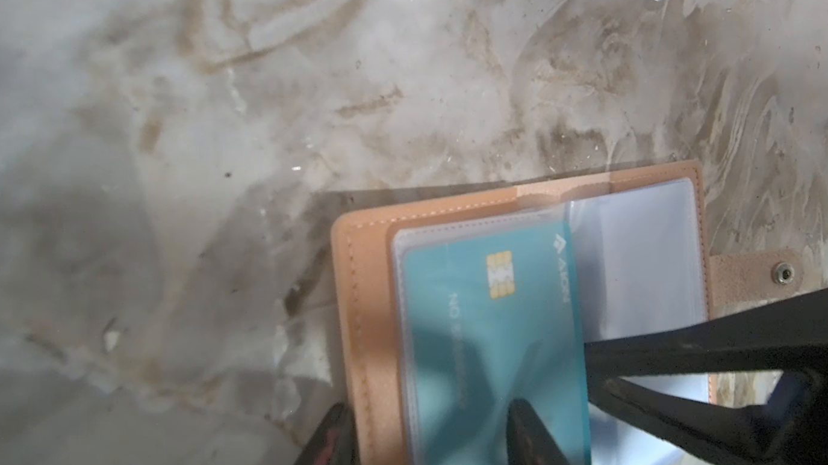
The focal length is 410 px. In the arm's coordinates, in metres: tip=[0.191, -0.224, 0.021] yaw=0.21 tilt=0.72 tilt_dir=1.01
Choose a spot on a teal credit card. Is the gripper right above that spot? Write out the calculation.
Teal credit card: pixel (460, 319)
Going straight down, the gripper lands at: (420, 427)
Offset right in the picture ≈ 0.011 m
Offset up in the picture ≈ 0.022 m
Picture right, in the arm's axes = (cos(yaw), sin(yaw)) = (cos(0.21), sin(0.21)) = (0.978, 0.208)
Picture up, in the arm's axes = (-sin(yaw), cos(yaw)) = (-0.208, 0.978)
Move = offset right × picture right + offset up × picture up = 0.011 × (0.978, 0.208) + 0.022 × (-0.208, 0.978) = (0.006, 0.024) m
Goal = tip + move = (0.191, -0.224) + (0.006, 0.024) = (0.197, -0.200) m
Distance to move = √(0.006² + 0.024²) = 0.025 m
Lined up (within 0.02 m)? 0.025 ≥ 0.02, so no
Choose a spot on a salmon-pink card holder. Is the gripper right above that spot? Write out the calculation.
Salmon-pink card holder: pixel (365, 319)
Going straight down, the gripper lands at: (420, 427)
Offset right in the picture ≈ -0.012 m
Offset up in the picture ≈ 0.025 m
Picture right, in the arm's axes = (cos(yaw), sin(yaw)) = (cos(0.21), sin(0.21)) = (0.978, 0.208)
Picture up, in the arm's axes = (-sin(yaw), cos(yaw)) = (-0.208, 0.978)
Move = offset right × picture right + offset up × picture up = -0.012 × (0.978, 0.208) + 0.025 × (-0.208, 0.978) = (-0.017, 0.022) m
Goal = tip + move = (0.191, -0.224) + (-0.017, 0.022) = (0.174, -0.202) m
Distance to move = √((-0.017)² + 0.022²) = 0.028 m
Lined up (within 0.02 m)? 0.028 ≥ 0.02, so no
